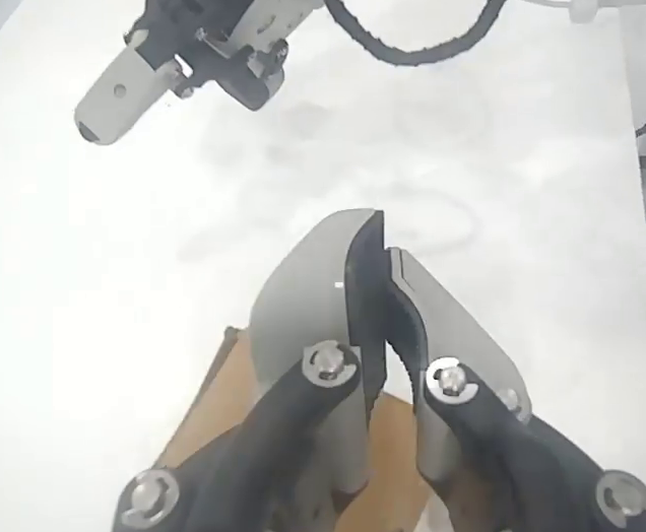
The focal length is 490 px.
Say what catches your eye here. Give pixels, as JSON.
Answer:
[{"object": "cardboard", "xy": [205, 421]}]

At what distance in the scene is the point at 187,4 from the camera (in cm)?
20.8

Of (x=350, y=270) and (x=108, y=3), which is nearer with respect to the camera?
(x=350, y=270)

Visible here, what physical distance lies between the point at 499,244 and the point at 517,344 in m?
0.059

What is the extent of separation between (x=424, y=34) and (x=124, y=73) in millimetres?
237

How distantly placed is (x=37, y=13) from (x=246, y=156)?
358 millimetres

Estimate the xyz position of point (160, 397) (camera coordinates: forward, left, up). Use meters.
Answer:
(0.279, 0.088, -0.072)

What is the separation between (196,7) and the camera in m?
0.208

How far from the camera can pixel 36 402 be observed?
302 mm

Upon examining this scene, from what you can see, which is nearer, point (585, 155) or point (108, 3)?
point (585, 155)

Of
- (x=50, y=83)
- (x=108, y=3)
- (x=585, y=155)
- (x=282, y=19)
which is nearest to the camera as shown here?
(x=282, y=19)

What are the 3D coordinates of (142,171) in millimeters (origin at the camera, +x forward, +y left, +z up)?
(371, 130, 69)

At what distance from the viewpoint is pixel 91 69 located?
1.488ft

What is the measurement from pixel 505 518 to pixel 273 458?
0.036 m

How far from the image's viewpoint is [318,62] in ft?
1.242

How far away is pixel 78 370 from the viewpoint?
304 mm

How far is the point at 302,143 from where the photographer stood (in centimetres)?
34.1

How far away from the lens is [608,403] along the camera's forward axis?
21.2cm
